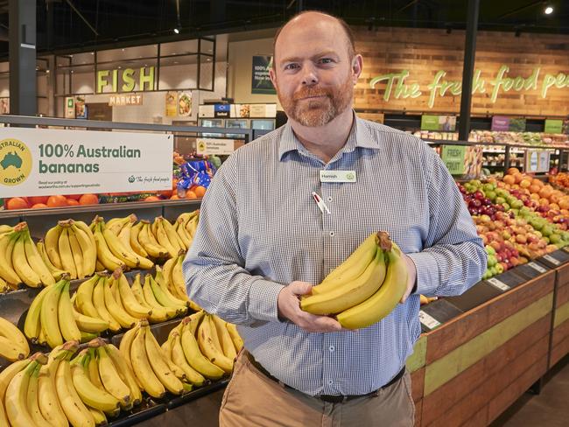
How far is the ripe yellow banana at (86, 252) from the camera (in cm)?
261.1
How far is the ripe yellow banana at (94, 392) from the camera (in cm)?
195.5
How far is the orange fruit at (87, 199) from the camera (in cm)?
298.2
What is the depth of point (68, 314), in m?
2.211
